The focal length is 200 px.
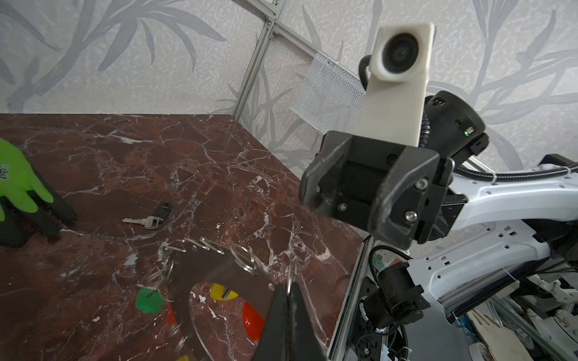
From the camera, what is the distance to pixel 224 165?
60.1 centimetres

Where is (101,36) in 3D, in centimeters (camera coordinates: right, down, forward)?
(-40.1, -28.8, 43.6)

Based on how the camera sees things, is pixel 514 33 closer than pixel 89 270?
No

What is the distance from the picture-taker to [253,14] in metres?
0.683

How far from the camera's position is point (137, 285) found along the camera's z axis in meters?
0.298

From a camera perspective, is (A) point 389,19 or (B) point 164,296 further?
(A) point 389,19

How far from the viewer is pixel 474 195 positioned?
0.834 ft

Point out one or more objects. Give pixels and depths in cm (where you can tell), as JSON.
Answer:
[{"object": "keyring", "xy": [219, 271]}, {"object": "black tag", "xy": [162, 211], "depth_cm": 39.8}]

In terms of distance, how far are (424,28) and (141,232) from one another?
44.5 centimetres

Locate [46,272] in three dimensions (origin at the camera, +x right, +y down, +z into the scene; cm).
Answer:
(-31.1, 11.2, 26.1)

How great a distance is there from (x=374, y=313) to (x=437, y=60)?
2.073 feet

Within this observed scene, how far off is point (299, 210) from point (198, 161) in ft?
1.053

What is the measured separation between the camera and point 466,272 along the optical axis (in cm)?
34.9

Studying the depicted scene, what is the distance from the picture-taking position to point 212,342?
0.297 metres

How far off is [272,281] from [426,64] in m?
0.389

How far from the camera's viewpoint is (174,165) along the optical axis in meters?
0.500

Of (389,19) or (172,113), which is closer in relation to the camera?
(389,19)

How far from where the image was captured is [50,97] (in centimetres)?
43.1
